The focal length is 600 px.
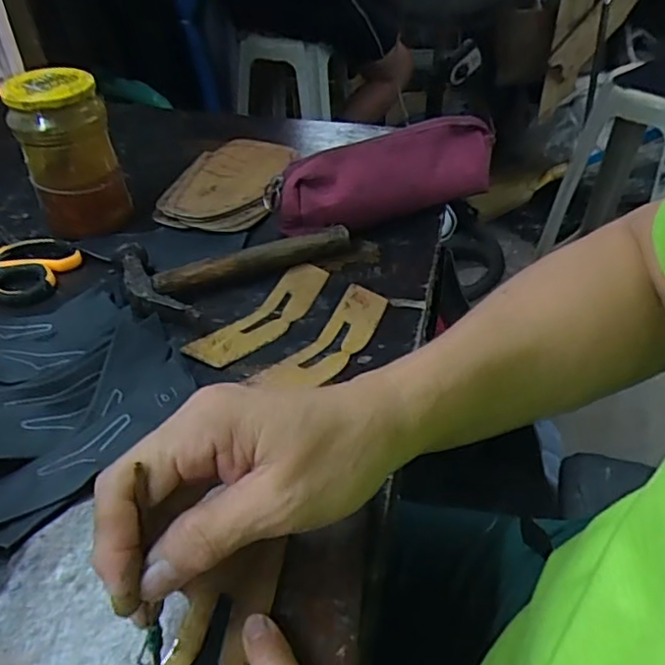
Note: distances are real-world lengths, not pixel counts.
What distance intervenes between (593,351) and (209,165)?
46.6cm

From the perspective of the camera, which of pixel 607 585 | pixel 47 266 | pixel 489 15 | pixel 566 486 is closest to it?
pixel 607 585

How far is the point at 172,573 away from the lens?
0.713 ft

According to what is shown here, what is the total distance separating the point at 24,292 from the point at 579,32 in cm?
168.8

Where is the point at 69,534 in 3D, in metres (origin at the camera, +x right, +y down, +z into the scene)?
(-0.134, 0.103, 0.307)

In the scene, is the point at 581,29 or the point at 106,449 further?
the point at 581,29

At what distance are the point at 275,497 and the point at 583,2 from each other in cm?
181.5

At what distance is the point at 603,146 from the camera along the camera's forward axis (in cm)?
165.6

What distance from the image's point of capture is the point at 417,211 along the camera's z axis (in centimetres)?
56.1

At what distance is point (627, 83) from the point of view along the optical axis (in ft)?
4.15

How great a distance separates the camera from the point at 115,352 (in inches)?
15.04

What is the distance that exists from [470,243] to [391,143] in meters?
1.31

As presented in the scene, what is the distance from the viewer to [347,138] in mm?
713

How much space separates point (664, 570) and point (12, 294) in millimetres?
478

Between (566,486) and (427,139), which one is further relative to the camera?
(566,486)

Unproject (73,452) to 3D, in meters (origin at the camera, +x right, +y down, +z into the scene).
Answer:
(-0.145, 0.067, 0.337)

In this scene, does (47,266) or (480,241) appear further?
(480,241)

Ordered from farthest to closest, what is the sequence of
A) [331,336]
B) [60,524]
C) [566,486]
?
[566,486], [331,336], [60,524]

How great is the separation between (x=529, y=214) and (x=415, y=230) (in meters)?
1.44

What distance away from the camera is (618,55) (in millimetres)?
1718

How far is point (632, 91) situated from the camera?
1.24 m

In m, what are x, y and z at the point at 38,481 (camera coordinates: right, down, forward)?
(-0.159, 0.081, 0.326)

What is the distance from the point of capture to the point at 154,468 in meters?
0.21
